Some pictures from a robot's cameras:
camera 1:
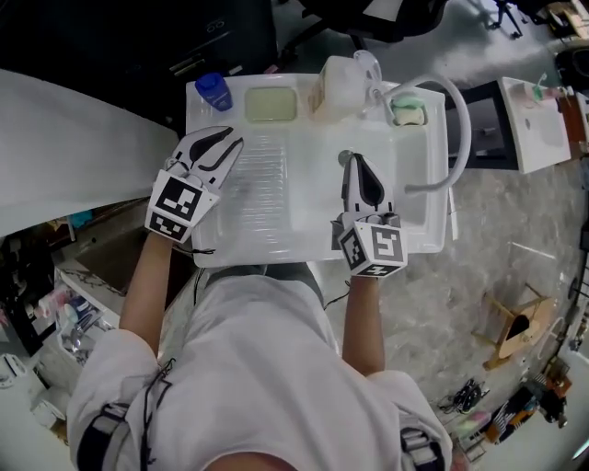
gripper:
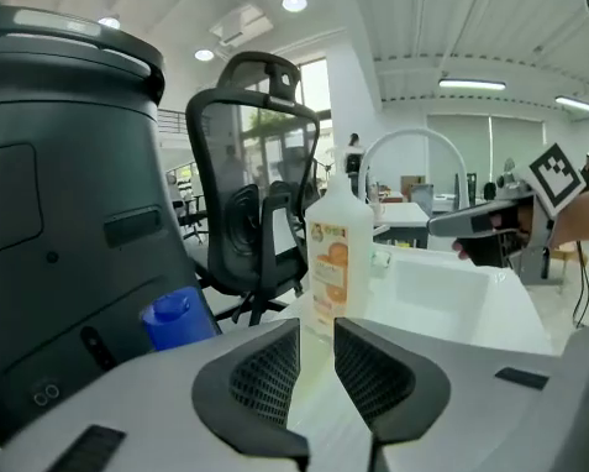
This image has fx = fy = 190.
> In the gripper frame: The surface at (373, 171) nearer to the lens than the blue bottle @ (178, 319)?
No.
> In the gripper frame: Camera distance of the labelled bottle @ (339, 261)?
Around 0.264 m.
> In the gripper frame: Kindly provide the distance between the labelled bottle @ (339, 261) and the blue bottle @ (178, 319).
roughly 0.208 m
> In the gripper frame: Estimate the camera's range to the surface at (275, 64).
Roughly 0.464 m.
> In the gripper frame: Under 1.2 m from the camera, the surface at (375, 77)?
No.
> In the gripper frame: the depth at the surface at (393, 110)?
Roughly 3.689 m.
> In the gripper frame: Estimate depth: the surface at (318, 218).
About 0.267 m.
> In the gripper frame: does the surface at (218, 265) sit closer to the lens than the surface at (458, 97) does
Yes.
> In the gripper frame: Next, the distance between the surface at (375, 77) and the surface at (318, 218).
Best guess: 3.416 m.
